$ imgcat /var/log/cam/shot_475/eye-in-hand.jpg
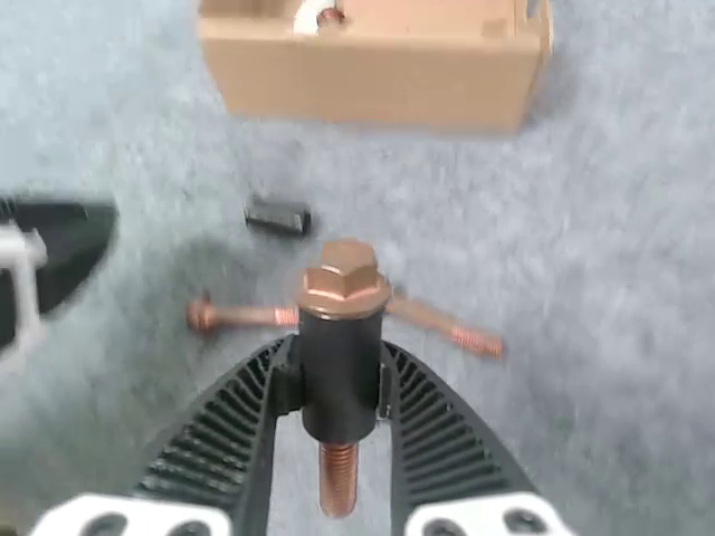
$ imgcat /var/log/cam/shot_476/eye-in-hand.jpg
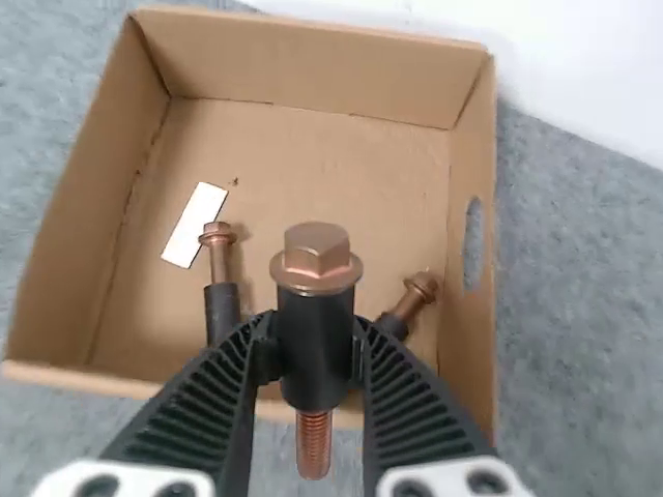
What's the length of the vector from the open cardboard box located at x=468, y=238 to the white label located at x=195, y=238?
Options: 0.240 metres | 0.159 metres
0.159 metres
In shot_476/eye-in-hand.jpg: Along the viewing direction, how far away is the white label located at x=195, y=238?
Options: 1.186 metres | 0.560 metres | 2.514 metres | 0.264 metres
0.264 metres
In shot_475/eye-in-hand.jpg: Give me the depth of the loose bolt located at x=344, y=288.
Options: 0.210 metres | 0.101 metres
0.101 metres
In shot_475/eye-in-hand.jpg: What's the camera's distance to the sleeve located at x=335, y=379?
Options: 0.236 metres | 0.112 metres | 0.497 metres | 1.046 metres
0.112 metres
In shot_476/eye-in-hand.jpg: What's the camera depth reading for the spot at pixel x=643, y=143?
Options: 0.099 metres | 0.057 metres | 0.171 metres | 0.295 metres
0.295 metres
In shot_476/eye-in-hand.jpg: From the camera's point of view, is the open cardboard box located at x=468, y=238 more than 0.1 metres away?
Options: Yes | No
Yes
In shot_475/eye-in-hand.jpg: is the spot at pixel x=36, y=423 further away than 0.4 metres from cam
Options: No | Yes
No
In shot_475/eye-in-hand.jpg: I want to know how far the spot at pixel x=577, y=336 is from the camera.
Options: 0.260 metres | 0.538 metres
0.260 metres
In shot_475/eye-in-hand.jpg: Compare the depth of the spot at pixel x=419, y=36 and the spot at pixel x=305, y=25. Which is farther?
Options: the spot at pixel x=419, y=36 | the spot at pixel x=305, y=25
the spot at pixel x=305, y=25
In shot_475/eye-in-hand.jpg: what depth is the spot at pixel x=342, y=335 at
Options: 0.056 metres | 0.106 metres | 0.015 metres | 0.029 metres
0.106 metres
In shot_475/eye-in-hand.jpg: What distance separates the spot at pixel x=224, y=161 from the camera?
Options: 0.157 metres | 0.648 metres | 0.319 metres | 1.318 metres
0.319 metres
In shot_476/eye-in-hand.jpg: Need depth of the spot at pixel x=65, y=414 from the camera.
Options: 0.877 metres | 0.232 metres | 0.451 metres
0.232 metres
